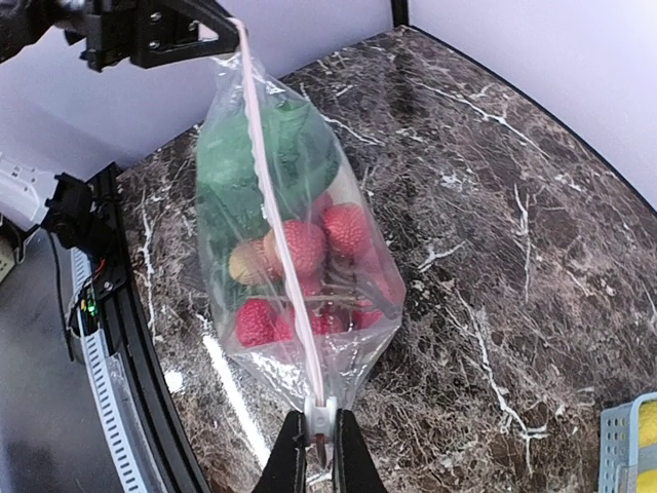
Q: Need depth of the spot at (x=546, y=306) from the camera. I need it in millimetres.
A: 347
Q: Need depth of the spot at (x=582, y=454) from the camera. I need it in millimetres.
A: 260
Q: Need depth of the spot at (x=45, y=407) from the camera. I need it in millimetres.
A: 404
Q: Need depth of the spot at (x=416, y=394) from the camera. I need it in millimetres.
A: 338
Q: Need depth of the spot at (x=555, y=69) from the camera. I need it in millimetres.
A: 431
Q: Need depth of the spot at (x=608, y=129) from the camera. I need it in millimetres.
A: 398
